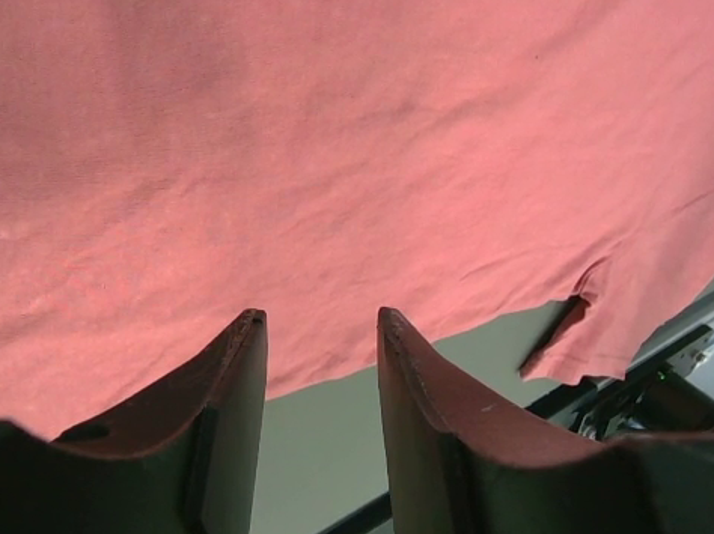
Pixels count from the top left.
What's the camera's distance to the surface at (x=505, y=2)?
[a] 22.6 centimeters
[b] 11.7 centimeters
[a]
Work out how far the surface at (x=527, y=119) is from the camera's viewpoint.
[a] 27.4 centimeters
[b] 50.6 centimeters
[a]
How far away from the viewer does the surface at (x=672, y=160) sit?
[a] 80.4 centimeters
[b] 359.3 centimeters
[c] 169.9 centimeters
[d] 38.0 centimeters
[d]
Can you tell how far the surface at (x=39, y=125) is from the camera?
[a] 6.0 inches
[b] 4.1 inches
[a]
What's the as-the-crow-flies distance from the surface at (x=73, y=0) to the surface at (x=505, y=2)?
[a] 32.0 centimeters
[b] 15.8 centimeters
[b]
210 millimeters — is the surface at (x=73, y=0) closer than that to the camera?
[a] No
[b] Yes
[b]
